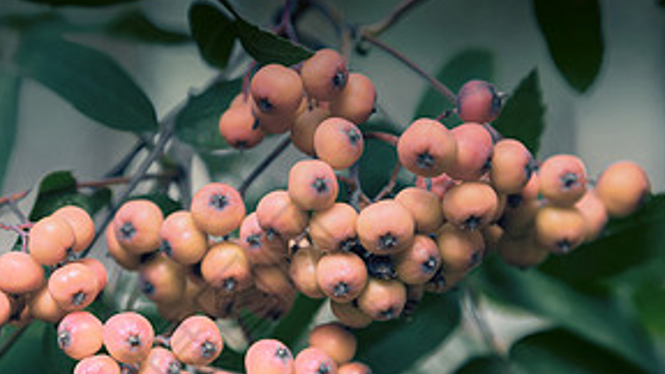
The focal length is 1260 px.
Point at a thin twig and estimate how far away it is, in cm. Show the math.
Position in the image: (412, 65)
Opposite edges: (361, 33), (456, 98)
Size in the image = sqrt((456 - 361)**2 + (98 - 33)**2) = 115 px
Physical size ~ 1.9 cm
Depth = focal length * physical size / size in the image = 1260 * 1.9 / 115 = 20.8 cm
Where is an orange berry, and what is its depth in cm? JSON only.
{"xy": [428, 148], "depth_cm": 18.9}
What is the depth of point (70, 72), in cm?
24.7
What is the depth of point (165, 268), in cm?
20.7
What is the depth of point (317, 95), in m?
0.198
